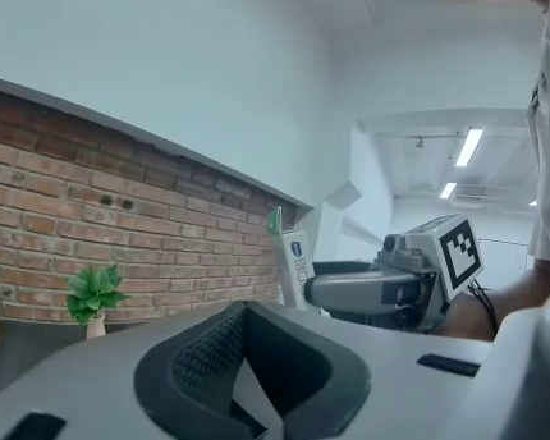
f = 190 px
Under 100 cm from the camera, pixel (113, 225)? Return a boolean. True
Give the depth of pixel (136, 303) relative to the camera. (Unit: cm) Approx. 59 cm
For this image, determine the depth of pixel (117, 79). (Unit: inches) Approx. 13 in
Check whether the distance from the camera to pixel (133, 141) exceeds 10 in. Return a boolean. True
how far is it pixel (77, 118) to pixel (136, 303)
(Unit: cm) Approx. 69 cm
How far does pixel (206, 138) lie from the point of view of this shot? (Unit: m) Approx. 0.61 m
